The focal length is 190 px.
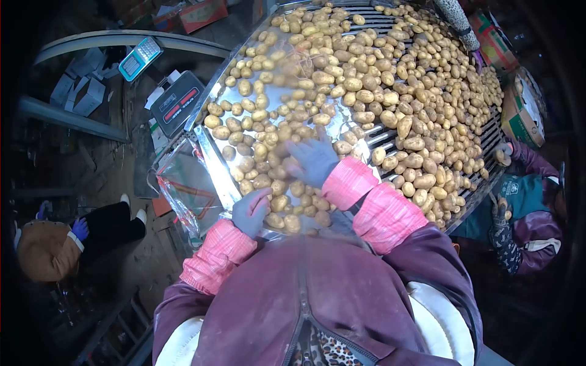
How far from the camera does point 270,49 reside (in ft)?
1.63

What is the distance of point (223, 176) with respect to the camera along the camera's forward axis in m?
0.46

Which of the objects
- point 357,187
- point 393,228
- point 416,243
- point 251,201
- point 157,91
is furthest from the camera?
point 157,91

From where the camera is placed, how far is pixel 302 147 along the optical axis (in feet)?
1.30

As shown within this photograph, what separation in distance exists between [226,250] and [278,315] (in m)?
0.22

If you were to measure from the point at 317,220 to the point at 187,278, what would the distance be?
339 millimetres

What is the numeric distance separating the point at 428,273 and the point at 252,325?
20.2 cm

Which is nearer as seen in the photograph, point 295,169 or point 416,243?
point 416,243

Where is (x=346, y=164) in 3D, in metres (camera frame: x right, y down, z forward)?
(0.099, -0.035, 0.344)

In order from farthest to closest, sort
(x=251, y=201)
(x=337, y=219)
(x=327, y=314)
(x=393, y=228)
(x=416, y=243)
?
(x=337, y=219)
(x=251, y=201)
(x=393, y=228)
(x=416, y=243)
(x=327, y=314)

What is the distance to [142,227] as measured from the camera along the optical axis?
1.18 m

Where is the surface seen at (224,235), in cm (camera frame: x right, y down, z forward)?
(-13.8, 10.6, 34.8)

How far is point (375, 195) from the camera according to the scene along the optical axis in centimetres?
32.4

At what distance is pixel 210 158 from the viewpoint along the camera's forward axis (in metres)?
0.46

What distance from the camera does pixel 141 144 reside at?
1.12 meters

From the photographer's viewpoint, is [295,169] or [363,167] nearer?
[363,167]

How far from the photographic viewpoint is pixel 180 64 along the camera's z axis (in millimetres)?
1172

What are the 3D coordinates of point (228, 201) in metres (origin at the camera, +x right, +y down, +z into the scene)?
(-0.176, 0.049, 0.479)

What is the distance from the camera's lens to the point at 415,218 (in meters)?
0.28

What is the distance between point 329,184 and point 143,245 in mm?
1720

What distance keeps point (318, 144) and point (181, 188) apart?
22.45 inches

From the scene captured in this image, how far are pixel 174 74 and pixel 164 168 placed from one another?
845 mm
